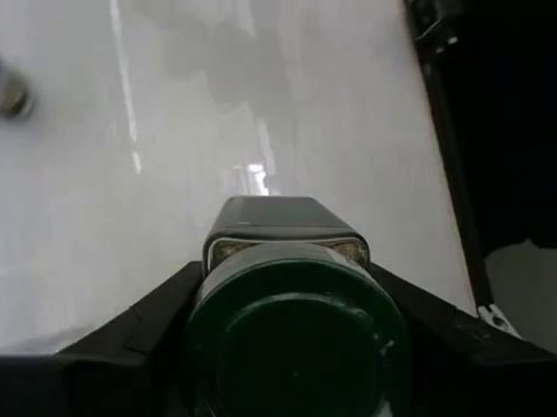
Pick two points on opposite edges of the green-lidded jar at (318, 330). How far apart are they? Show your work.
True span ≈ 4.2 cm
Endpoints: (187, 330), (405, 330)
Span in the image = 405 - 187 = 218 px
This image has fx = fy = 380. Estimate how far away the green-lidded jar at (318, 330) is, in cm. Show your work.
Depth = focal length · true span / span in the image = 380 · 4.2 / 218 = 7.3 cm
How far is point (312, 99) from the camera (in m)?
0.396
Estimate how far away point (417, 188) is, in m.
0.397
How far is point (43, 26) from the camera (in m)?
0.387
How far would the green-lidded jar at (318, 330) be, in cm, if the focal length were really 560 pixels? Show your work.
Depth = focal length · true span / span in the image = 560 · 4.2 / 218 = 10.8 cm
